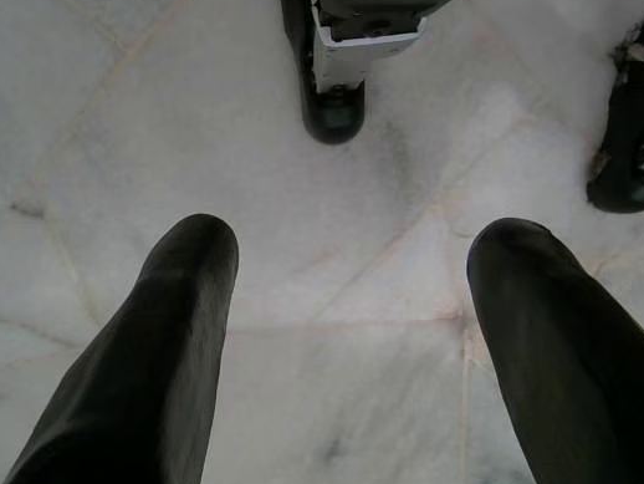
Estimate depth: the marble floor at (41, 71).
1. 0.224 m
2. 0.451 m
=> 2
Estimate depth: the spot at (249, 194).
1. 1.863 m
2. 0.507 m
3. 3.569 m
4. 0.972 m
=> 2
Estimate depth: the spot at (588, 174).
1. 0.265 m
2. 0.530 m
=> 2
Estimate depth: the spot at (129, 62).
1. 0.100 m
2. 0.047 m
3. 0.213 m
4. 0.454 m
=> 4
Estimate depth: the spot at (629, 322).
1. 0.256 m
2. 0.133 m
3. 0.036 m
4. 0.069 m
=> 4
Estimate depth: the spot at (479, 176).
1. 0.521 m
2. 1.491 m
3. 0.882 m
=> 1
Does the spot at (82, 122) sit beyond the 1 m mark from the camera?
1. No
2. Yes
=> 1
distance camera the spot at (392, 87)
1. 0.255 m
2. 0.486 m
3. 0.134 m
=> 2
